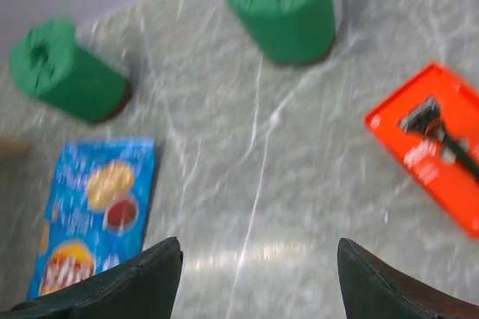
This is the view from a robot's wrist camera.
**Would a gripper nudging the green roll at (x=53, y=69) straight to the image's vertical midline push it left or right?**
Right

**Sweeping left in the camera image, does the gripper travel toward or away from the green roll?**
Toward

